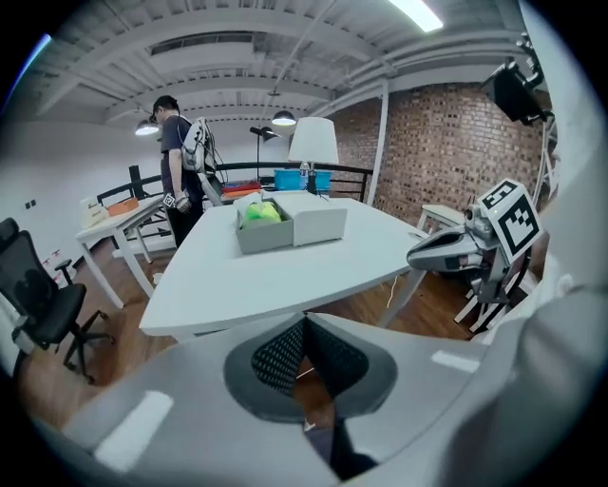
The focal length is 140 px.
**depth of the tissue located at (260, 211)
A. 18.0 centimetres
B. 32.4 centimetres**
B.

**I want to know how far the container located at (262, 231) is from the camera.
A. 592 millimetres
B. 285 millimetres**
B.

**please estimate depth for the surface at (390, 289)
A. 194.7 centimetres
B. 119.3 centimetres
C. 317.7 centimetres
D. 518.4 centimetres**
B.

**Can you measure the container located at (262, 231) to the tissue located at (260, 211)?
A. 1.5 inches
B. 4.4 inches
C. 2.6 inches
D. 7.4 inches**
C.

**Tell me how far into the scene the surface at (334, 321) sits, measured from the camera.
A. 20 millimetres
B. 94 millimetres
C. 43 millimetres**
B.

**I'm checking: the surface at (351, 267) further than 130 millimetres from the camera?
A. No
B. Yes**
B.

